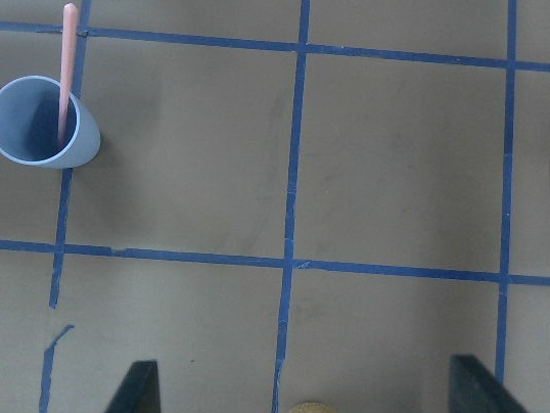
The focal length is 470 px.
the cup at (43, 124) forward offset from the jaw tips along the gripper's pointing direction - 13.4 in
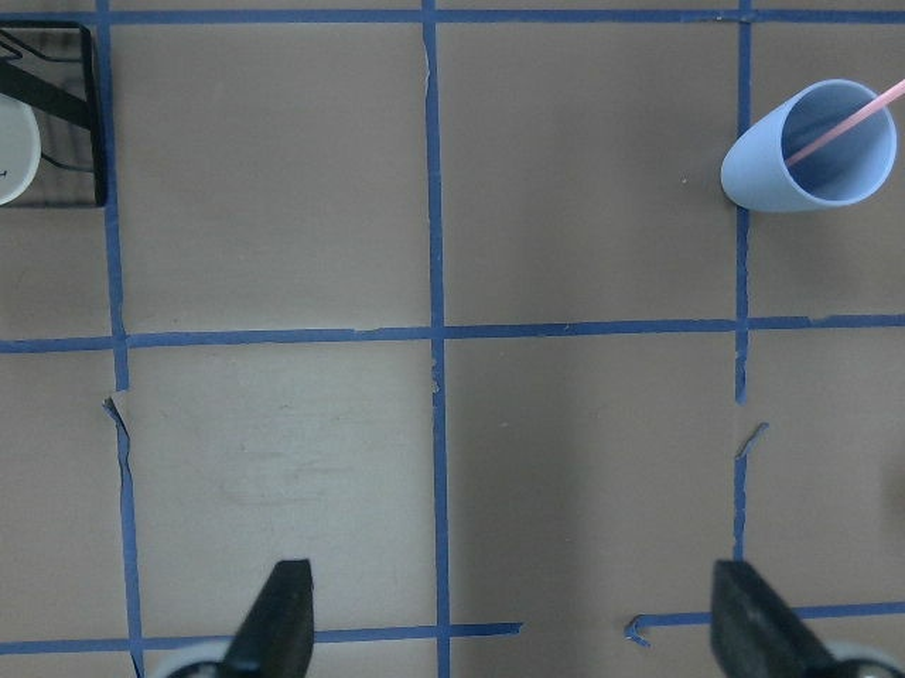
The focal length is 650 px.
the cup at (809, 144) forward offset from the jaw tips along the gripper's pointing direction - 12.9 in
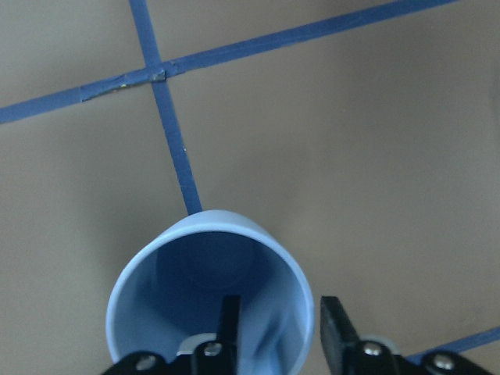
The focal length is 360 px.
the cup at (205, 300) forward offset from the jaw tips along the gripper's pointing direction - 2.5 in
